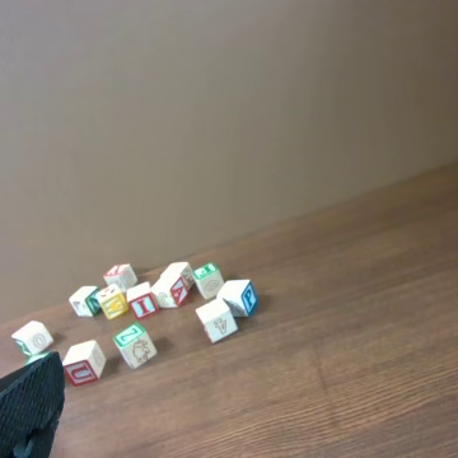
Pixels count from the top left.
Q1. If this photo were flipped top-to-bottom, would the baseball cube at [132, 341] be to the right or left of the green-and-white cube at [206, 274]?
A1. left

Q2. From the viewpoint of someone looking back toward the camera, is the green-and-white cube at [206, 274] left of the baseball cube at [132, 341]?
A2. yes

